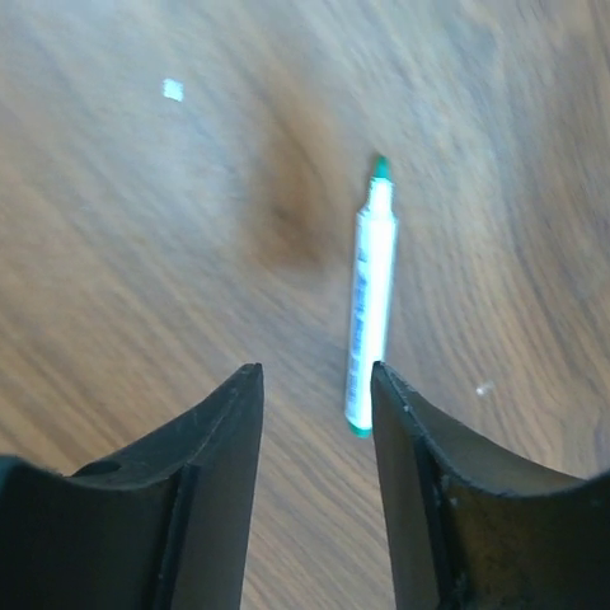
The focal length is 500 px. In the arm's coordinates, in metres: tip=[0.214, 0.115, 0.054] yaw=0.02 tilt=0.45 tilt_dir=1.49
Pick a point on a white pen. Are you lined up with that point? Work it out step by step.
White pen: at (376, 225)
Going straight down, the gripper lands at: (310, 308)
Error right in the image ≈ 0.023 m
Error up in the image ≈ 0.035 m
Image right, in the arm's axes = (cos(yaw), sin(yaw)) = (cos(0.02), sin(0.02)) = (1.000, 0.020)
Image up, in the arm's axes = (-sin(yaw), cos(yaw)) = (-0.020, 1.000)
Move = error right * image right + error up * image up = 0.023 * (1.000, 0.020) + 0.035 * (-0.020, 1.000) = (0.022, 0.035) m
Target = tip + move = (0.214, 0.115) + (0.022, 0.035) = (0.236, 0.150) m
Distance to move = sqrt(0.022^2 + 0.035^2) = 0.041 m
Lined up (within 0.02 m)? 0.041 >= 0.02, so no
